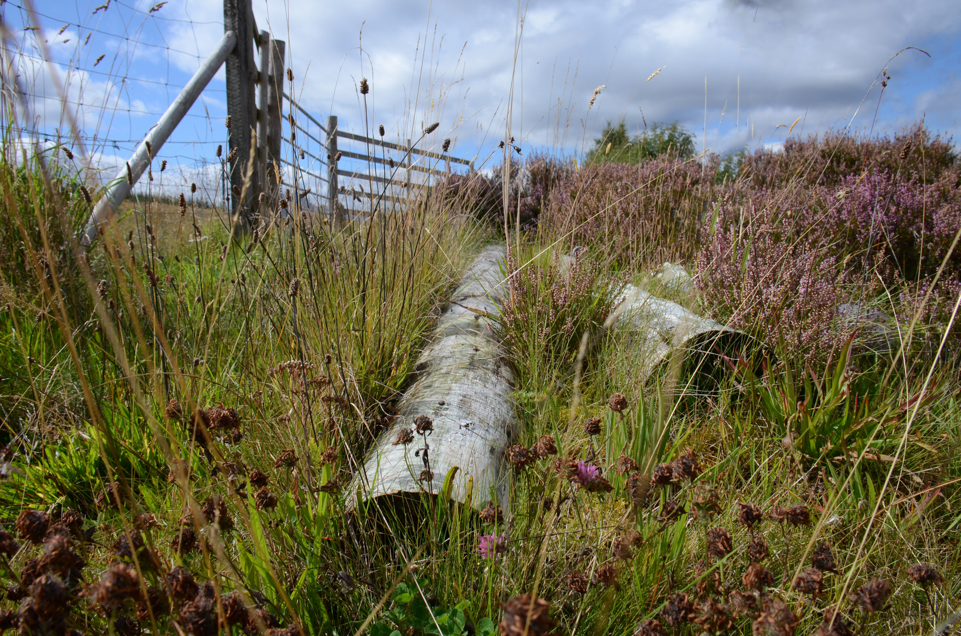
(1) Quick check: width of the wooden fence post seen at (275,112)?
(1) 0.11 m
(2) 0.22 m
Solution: (1)
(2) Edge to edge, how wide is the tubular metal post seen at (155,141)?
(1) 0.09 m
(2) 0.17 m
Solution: (1)
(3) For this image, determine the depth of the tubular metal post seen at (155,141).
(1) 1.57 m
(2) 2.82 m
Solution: (2)
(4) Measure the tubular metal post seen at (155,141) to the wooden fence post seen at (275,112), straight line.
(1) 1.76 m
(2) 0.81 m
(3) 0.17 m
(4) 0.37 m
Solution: (1)
